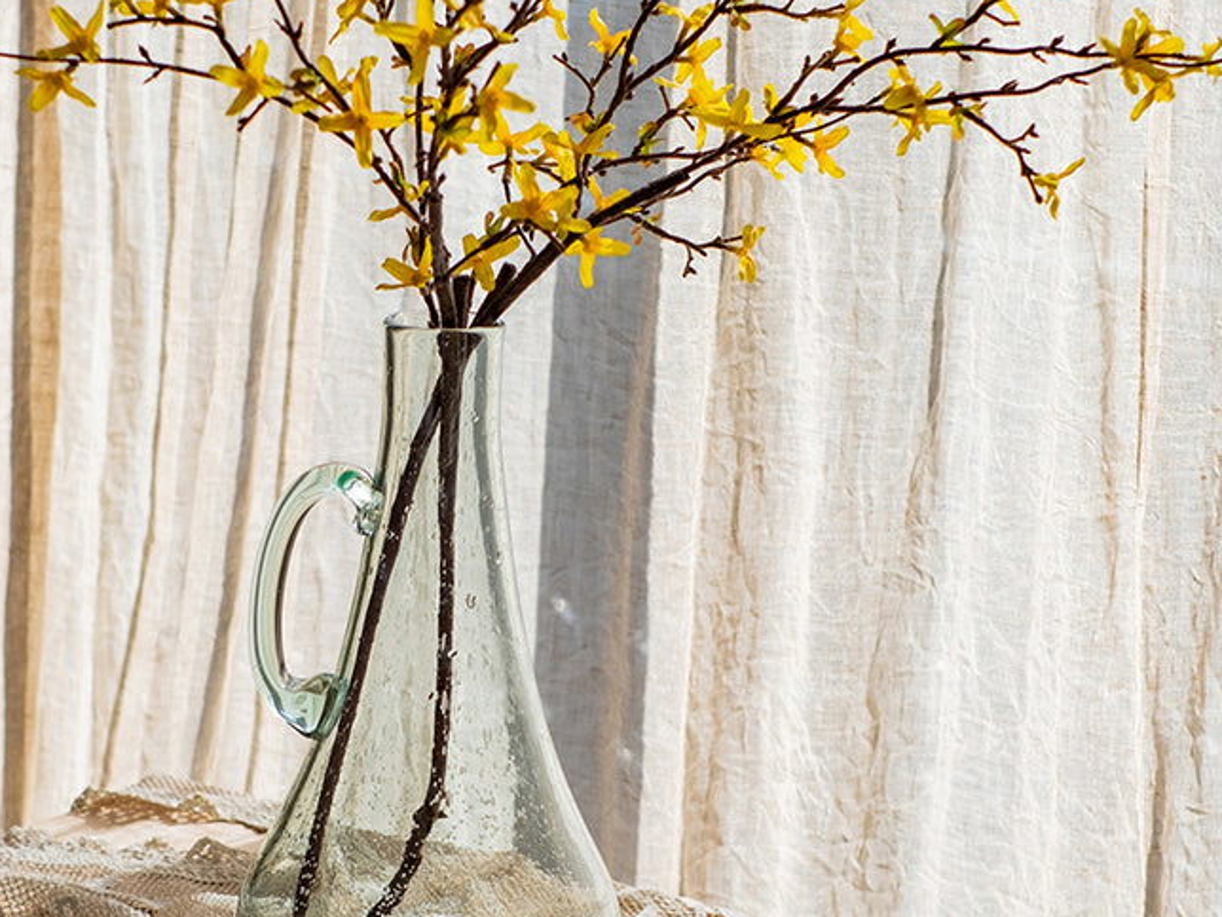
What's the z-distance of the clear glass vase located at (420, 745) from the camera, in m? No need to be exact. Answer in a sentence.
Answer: The z-distance from the camera to the clear glass vase located at (420, 745) is 1.13 m.
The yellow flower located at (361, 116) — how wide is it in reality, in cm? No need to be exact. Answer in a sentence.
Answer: The width across the yellow flower located at (361, 116) works out to 4 cm.
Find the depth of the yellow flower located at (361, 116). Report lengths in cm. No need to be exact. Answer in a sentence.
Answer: The range from the camera to the yellow flower located at (361, 116) is 104 cm.
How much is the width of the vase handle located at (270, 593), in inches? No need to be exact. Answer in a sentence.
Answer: The vase handle located at (270, 593) is approximately 2 in in width.
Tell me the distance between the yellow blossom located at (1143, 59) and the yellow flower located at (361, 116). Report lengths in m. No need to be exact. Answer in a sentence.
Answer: The segment joining the yellow blossom located at (1143, 59) and the yellow flower located at (361, 116) has a length of 0.31 m.
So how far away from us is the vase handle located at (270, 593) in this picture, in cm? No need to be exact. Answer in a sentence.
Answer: In this image, the depth of the vase handle located at (270, 593) is roughly 117 cm.
